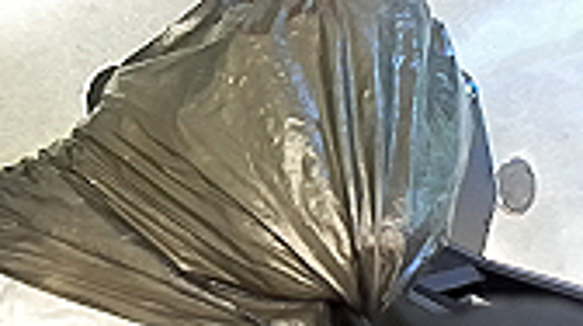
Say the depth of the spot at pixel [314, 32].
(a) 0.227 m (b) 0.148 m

b

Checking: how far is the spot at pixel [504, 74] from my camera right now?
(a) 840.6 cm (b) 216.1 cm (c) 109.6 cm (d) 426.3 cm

c

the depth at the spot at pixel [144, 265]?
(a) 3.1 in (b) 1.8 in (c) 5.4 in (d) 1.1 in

c

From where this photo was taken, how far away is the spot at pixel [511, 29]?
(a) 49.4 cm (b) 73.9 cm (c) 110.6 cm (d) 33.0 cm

c

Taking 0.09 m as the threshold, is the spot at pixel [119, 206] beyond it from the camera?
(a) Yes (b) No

a

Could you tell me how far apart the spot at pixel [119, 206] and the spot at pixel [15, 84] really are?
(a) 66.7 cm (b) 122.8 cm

a

